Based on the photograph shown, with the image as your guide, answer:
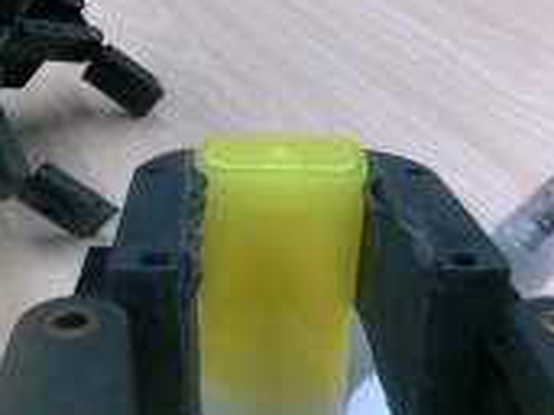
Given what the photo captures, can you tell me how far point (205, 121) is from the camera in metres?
0.380

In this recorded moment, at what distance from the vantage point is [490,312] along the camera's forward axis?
0.255ft

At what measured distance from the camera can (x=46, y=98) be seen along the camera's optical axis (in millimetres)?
402

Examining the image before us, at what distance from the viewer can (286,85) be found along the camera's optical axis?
0.400m

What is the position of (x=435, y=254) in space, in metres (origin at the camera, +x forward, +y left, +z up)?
(0.078, -0.017, -0.005)

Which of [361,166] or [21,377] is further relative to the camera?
[361,166]

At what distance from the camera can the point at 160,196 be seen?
89mm

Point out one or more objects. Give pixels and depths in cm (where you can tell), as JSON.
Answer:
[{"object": "yellow cap", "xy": [280, 267], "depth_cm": 10.2}, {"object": "clear-tipped pen", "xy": [549, 215]}]

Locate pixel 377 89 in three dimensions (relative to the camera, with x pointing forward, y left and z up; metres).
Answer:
(0.391, -0.054, 0.066)

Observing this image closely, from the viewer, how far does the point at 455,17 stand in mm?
440

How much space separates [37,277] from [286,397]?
224 millimetres

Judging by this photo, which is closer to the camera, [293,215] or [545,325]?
[545,325]

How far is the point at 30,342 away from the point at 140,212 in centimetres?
2.5

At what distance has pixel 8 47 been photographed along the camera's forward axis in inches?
12.39

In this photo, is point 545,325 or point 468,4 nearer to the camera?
point 545,325

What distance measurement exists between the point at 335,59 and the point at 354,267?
327 mm

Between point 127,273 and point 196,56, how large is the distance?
1.210ft

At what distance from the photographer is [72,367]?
6.2cm
